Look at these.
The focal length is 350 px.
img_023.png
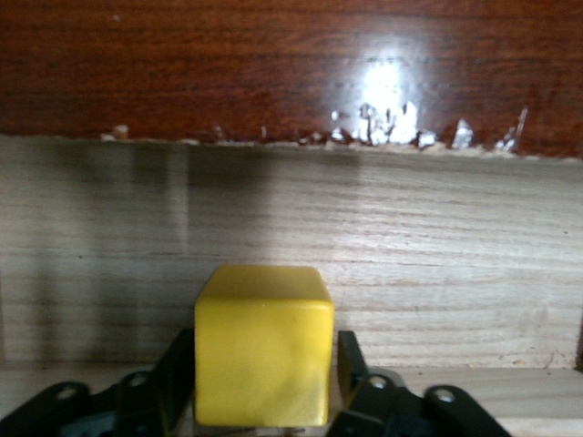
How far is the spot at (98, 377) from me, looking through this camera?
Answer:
Estimated at 16.4 cm.
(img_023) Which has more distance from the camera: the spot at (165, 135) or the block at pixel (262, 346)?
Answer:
It would be the block at pixel (262, 346).
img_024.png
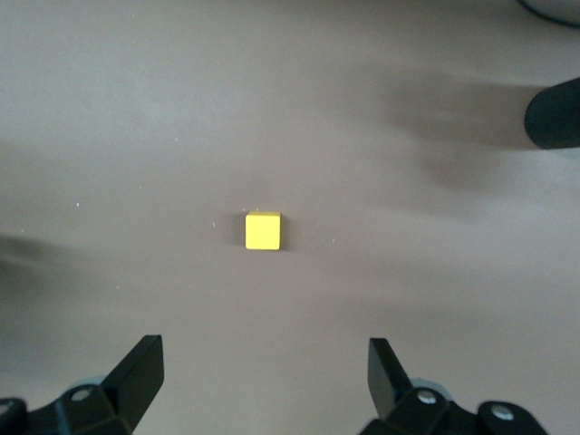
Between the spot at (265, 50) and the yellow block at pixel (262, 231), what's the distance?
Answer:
Straight line: 27.2 cm.
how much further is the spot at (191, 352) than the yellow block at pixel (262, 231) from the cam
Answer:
by 8.0 cm
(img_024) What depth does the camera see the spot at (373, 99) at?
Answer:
Around 53.5 cm.
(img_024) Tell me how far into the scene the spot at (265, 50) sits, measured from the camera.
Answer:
I'd say 52.4 cm.
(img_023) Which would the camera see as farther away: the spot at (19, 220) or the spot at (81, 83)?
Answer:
The spot at (19, 220) is further.
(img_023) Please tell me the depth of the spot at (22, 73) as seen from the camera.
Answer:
I'd say 7.6 cm.
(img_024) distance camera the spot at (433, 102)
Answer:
I'd say 53.6 cm.
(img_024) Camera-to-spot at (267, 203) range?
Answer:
Somewhere near 55.8 cm.
